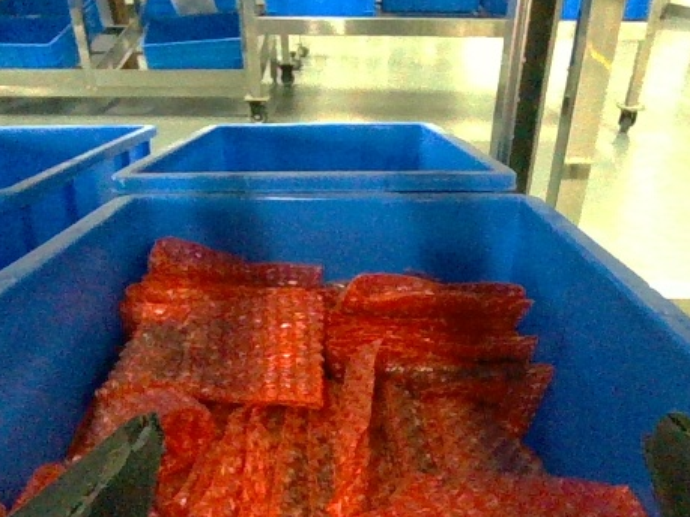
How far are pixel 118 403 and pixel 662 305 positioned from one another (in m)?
0.30

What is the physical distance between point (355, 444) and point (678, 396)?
0.15 metres

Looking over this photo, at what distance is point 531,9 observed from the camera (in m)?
0.72

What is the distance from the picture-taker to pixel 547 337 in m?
0.41

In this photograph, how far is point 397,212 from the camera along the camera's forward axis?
20.15 inches

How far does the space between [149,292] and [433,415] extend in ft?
0.74

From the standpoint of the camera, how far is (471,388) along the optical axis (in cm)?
40.3

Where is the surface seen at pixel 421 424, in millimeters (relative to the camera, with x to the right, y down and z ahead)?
(47, 103, 368)

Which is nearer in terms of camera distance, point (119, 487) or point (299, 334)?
point (119, 487)

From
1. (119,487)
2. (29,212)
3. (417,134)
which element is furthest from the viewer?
(417,134)

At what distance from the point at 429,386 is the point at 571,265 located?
0.399 feet

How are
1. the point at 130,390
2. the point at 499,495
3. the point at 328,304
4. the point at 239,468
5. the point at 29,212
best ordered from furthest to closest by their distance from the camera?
the point at 29,212, the point at 328,304, the point at 130,390, the point at 239,468, the point at 499,495

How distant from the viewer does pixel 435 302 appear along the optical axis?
0.42 m

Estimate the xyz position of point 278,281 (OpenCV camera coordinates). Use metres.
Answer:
(-0.052, 0.019, 0.472)

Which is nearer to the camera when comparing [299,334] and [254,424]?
[254,424]

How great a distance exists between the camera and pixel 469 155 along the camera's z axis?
652 millimetres

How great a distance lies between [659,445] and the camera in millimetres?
97

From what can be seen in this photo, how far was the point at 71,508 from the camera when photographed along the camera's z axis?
7.3cm

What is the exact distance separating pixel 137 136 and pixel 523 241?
60.5cm

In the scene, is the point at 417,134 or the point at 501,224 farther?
the point at 417,134

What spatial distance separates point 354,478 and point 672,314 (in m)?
0.17

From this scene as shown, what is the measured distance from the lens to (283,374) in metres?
0.36

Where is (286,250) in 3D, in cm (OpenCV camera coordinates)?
(-5.0, -0.7, 51.7)
